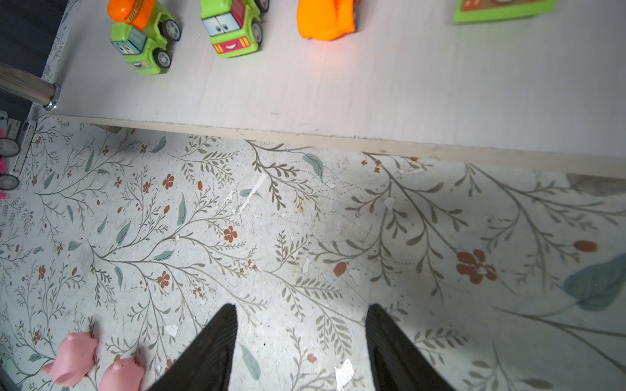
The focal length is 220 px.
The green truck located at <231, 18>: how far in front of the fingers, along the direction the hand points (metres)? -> 0.083
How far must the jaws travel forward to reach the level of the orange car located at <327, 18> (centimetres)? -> 6.4
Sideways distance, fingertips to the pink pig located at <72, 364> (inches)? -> 8.9 left
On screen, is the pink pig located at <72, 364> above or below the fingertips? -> below
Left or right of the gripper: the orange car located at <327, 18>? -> right
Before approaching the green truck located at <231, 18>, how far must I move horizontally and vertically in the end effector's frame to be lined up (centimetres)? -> 3.6 left, 11.2 up
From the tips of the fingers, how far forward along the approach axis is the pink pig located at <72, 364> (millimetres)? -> 62
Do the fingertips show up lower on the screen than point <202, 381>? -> no
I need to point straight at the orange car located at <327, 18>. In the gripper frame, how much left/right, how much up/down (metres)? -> 0.014 right, 0.109 up
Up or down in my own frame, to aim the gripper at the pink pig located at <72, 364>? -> down
